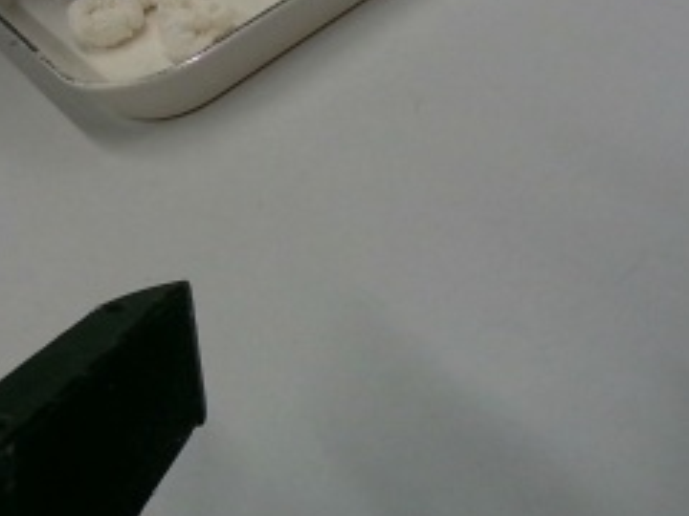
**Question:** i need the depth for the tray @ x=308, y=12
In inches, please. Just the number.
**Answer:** 8

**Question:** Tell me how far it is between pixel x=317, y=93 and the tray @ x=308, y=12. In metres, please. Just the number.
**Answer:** 0.03

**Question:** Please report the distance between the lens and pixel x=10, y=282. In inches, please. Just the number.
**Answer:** 7

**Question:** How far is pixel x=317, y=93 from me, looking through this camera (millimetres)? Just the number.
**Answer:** 187

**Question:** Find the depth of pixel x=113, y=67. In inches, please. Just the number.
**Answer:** 9

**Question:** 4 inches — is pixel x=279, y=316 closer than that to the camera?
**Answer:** no

